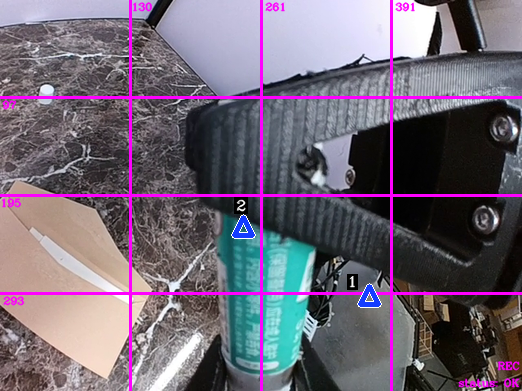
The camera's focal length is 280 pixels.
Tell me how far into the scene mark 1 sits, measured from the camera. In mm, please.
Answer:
It's 637 mm away.
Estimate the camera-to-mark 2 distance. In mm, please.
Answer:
About 51 mm.
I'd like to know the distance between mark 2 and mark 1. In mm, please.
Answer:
Estimated: 699 mm.
